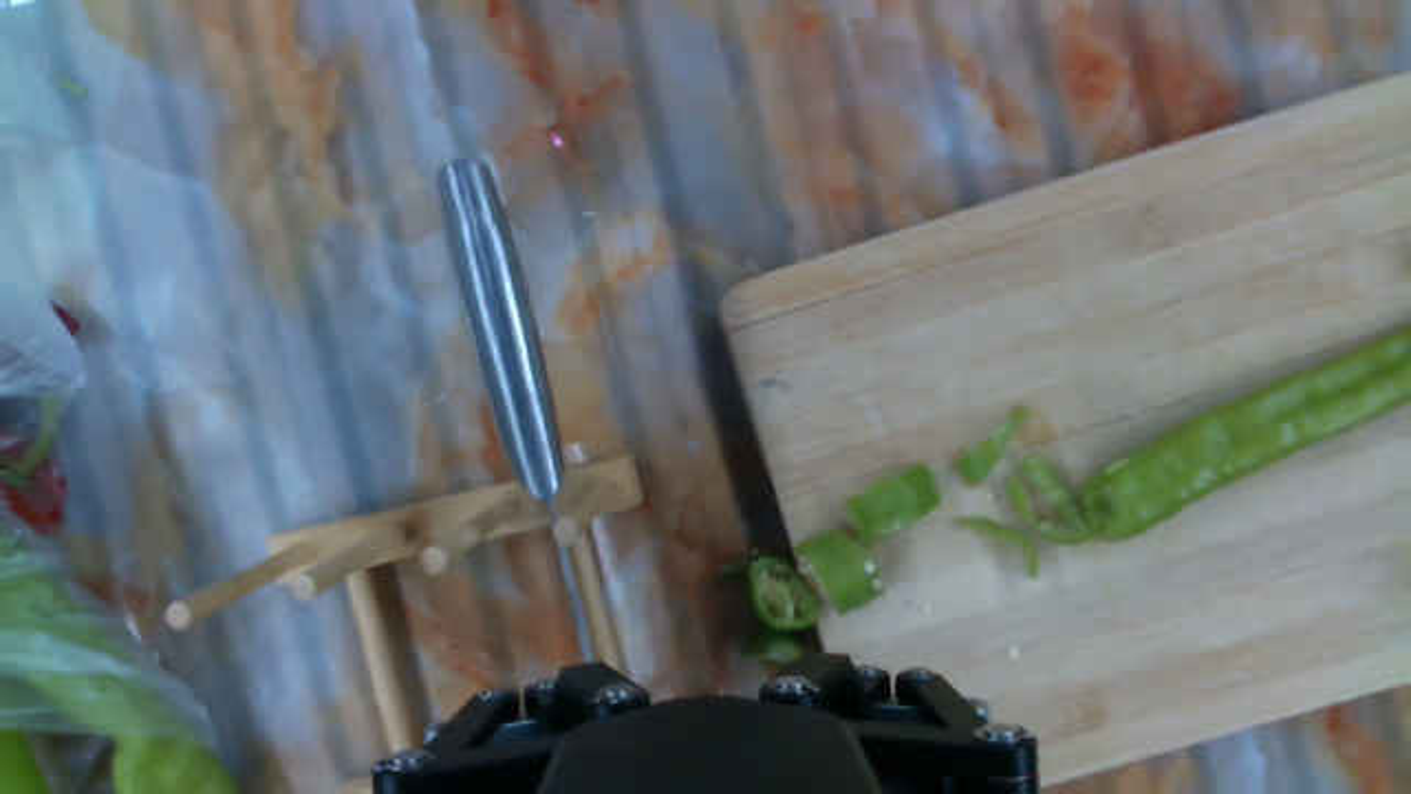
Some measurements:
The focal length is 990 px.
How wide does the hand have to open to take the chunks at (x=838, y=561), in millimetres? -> Approximately 24 millimetres
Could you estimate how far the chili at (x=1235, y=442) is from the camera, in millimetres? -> Approximately 376 millimetres
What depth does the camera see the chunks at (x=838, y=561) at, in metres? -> Approximately 0.395 metres
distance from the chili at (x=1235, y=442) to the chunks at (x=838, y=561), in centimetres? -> Approximately 15.5 centimetres
